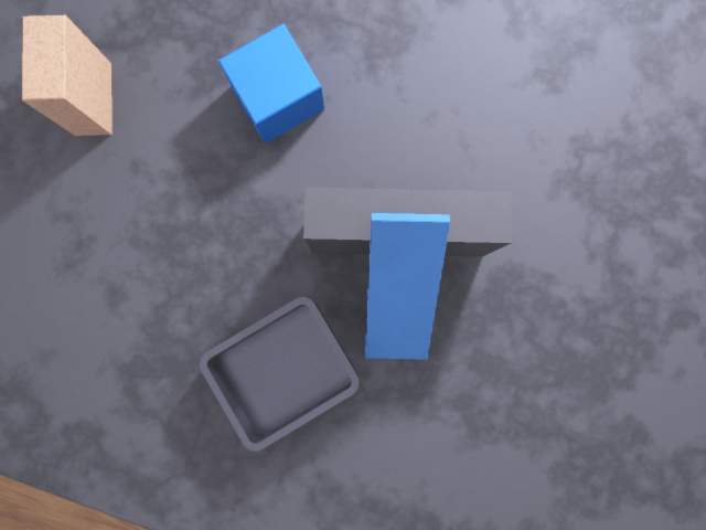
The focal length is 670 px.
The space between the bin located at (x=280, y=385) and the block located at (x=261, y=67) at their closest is 0.119 m.
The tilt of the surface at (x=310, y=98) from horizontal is 89 degrees.
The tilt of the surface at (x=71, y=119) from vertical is 0 degrees.
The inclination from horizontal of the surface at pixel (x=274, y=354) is 0 degrees.
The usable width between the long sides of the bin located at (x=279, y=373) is 0.066 m.
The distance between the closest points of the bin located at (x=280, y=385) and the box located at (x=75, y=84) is 0.179 m.
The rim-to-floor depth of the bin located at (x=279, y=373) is 0.030 m.
